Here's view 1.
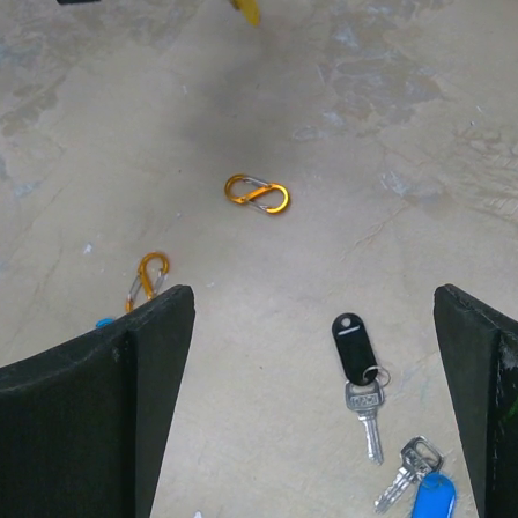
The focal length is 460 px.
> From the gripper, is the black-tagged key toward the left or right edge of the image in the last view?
Right.
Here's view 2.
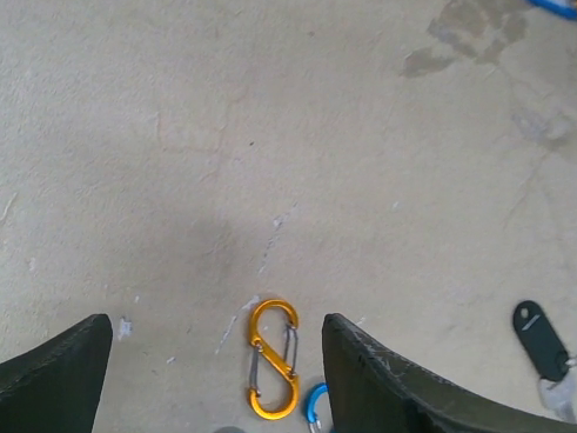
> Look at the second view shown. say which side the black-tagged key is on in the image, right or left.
Right.
